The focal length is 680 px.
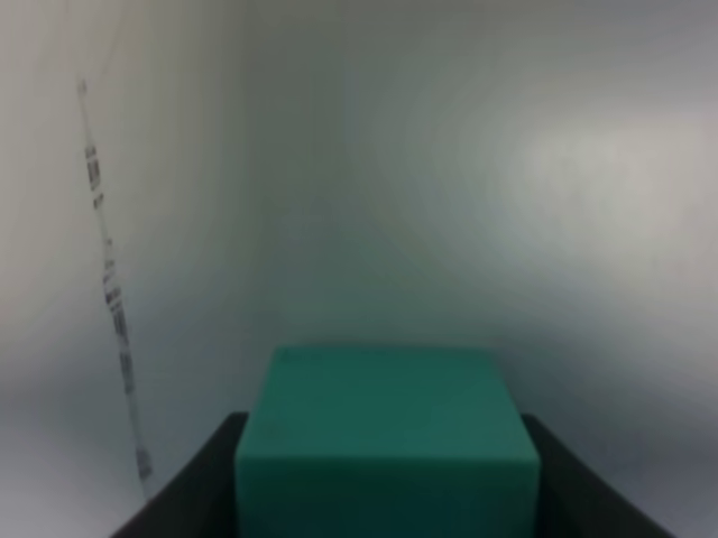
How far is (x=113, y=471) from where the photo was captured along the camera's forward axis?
0.512 ft

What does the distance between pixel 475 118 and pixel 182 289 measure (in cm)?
6.7

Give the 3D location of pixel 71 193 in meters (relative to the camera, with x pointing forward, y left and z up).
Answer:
(0.136, 0.057, 0.014)

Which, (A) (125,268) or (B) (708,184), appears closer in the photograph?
(B) (708,184)

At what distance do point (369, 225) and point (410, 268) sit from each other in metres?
0.011

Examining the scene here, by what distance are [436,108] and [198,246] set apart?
0.176 ft

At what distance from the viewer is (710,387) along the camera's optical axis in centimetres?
12.9

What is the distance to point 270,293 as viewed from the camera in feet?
0.449

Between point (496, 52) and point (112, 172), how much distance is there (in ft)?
0.247

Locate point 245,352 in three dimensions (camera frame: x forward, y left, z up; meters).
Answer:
(0.142, 0.023, -0.018)

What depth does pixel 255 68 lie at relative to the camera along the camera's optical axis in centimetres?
12.4

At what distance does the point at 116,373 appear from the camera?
0.148m

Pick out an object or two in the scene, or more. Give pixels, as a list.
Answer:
- cube (387, 438)

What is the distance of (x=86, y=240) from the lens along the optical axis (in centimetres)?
13.9

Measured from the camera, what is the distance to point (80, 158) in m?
0.133

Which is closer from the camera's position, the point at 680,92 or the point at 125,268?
the point at 680,92

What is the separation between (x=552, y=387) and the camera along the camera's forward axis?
13.4 centimetres
